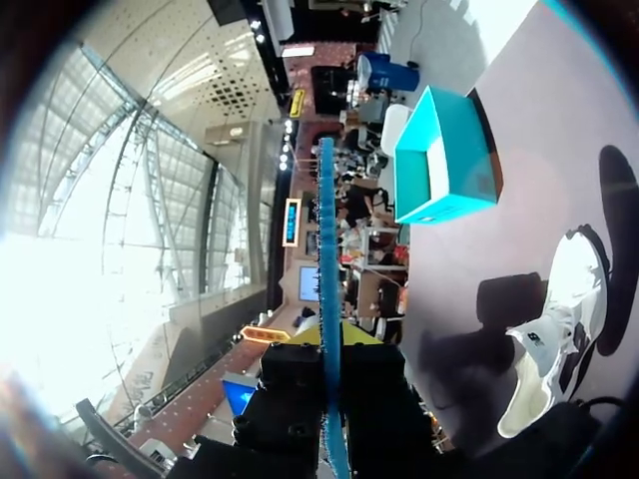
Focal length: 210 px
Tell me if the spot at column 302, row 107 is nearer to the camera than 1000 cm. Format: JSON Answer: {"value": true}
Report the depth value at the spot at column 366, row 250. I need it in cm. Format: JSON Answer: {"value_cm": 263.1}
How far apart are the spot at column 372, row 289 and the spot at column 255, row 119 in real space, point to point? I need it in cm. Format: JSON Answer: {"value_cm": 623.5}
